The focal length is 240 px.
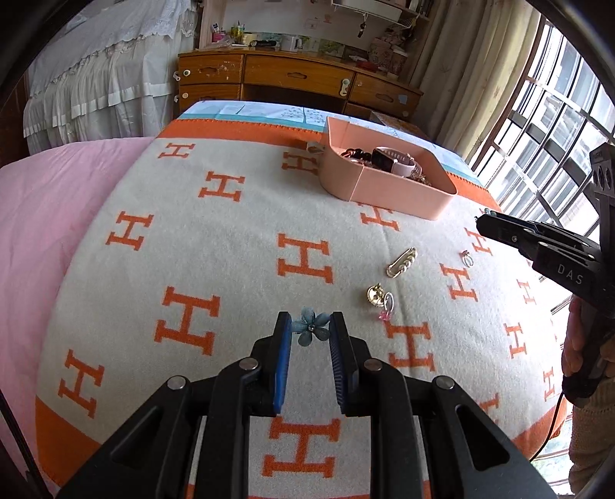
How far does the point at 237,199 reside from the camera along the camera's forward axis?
228 millimetres

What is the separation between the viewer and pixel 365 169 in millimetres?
223

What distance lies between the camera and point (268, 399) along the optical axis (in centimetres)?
6.8

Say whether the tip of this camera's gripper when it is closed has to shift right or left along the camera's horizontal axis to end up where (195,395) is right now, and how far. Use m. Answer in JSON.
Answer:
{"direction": "left", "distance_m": 0.039}

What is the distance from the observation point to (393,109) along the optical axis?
913mm

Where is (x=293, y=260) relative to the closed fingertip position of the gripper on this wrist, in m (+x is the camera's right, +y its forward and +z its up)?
(-0.011, 0.067, 0.035)

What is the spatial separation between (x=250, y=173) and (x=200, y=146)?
0.102m

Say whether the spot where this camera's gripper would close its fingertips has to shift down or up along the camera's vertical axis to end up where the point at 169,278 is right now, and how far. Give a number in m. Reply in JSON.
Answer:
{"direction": "up", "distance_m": 0.021}

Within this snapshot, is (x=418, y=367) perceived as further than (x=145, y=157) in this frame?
No

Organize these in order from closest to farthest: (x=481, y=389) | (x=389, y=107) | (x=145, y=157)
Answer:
(x=481, y=389)
(x=145, y=157)
(x=389, y=107)

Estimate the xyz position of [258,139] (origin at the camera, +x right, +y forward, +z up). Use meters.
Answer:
(-0.069, 0.308, 0.177)

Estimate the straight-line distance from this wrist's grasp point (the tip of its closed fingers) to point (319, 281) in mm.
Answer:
64

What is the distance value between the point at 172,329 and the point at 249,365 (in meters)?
0.100

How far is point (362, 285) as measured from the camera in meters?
0.196

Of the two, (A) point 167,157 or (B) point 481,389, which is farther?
(A) point 167,157

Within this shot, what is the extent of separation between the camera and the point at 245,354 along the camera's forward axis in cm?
14.6

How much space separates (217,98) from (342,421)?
1263 millimetres

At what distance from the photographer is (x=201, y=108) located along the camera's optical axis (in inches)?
14.44

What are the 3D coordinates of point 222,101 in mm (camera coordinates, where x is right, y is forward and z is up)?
(-181, 403, 344)

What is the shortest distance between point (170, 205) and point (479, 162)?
114.0 centimetres

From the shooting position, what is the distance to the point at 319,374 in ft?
0.484

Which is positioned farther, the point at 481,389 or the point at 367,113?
the point at 367,113

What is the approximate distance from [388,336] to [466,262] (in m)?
0.157

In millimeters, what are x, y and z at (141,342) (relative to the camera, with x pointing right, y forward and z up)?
(-118, 132, -59)

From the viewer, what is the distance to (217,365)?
0.451ft

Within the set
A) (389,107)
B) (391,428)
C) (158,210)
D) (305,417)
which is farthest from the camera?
(389,107)

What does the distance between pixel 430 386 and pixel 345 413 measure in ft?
0.104
